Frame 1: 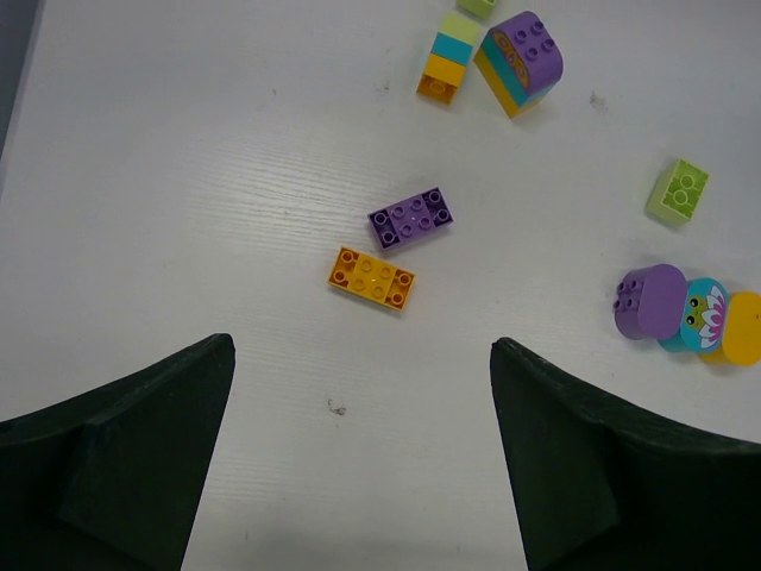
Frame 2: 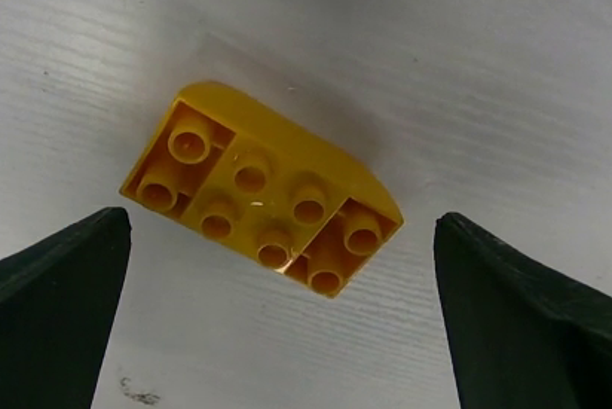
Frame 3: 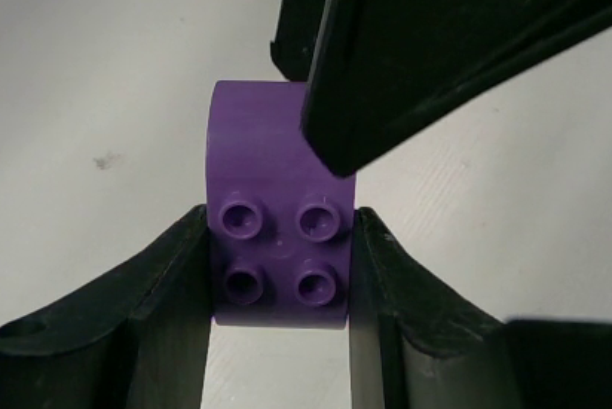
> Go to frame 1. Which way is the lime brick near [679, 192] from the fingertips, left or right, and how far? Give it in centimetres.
26.6 cm to the right to line up with the lime brick near [679, 192].
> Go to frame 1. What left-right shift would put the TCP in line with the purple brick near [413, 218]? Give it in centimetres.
Just about 3.4 cm to the right.
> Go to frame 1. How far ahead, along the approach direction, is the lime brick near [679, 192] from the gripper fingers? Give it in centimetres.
23.8 cm along the approach axis.
